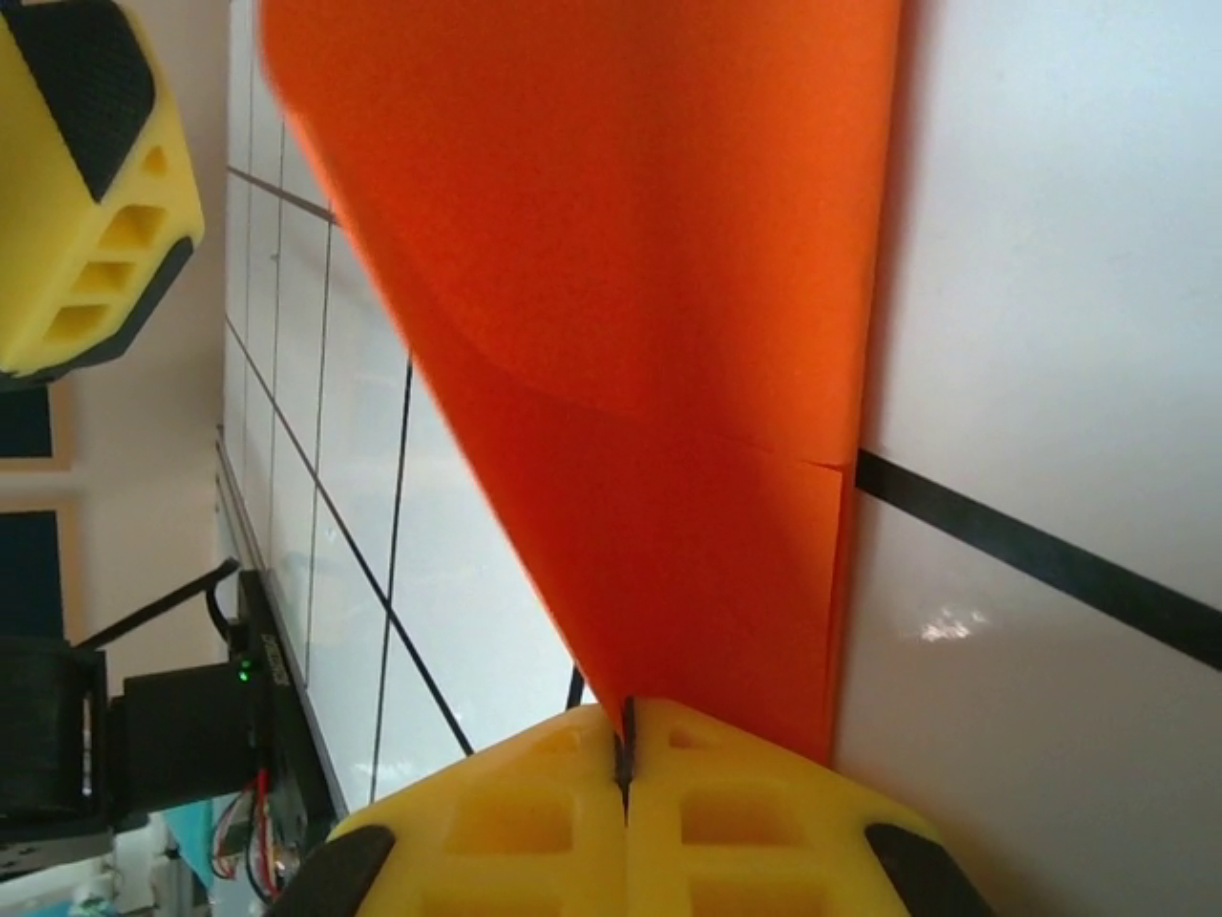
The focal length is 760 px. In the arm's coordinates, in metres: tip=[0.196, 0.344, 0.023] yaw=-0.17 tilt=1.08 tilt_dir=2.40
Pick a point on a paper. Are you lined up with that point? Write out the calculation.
Paper: at (650, 287)
Where the gripper would land if lowered vertically: (709, 726)
Error right in the image ~ 0.017 m, ignoring height (the point only appears left of the landing spot because of the viewpoint)
Error up in the image ~ 0.052 m
Image right, in the arm's axes = (cos(yaw), sin(yaw)) = (cos(-0.17), sin(-0.17)) = (0.986, -0.169)
Image up, in the arm's axes = (-sin(yaw), cos(yaw)) = (0.169, 0.986)
Move = error right * image right + error up * image up = 0.017 * (0.986, -0.169) + 0.052 * (0.169, 0.986) = (0.026, 0.048) m
Goal = tip + move = (0.196, 0.344) + (0.026, 0.048) = (0.222, 0.392) m
Length of the move = sqrt(0.026**2 + 0.048**2) = 0.055 m
Lined up (within 0.02 m)? 0.055 >= 0.02, so no
